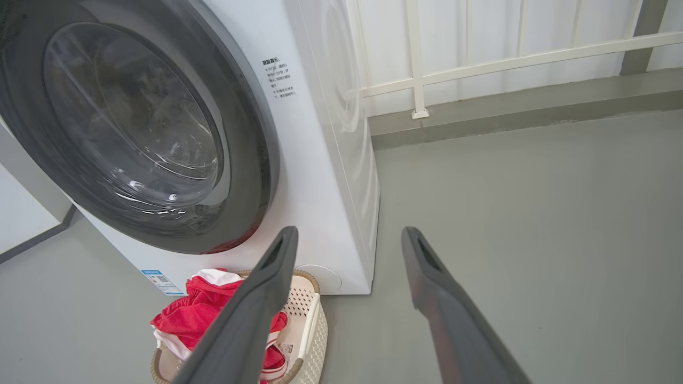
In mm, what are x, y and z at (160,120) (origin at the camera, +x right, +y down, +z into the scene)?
(-311, -122, 443)

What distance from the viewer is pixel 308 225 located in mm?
477

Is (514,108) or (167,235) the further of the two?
(514,108)

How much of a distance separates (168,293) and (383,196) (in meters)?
0.701

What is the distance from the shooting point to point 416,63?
43.39 inches

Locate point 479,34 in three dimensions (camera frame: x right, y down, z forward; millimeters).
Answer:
(582, -662, 1079)

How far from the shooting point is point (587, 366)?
37.9 cm

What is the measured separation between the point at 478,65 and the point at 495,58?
0.326ft

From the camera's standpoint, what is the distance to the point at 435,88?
126.2 cm

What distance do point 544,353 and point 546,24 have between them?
1.235 m

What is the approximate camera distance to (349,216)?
1.522 feet

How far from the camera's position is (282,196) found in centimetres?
44.5

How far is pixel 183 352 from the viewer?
452mm

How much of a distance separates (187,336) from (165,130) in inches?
14.60

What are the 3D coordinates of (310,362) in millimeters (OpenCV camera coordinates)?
(-49, 274, 415)

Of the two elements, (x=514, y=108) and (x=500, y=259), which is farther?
(x=514, y=108)

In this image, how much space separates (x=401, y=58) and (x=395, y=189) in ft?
2.079

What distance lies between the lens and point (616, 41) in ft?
3.274

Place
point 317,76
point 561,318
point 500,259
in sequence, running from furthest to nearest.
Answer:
point 500,259 > point 561,318 > point 317,76

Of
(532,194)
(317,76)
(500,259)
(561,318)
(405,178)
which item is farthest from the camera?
(405,178)

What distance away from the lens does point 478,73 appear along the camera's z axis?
1.119 meters

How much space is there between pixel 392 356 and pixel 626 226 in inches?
23.10

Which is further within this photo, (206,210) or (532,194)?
(532,194)
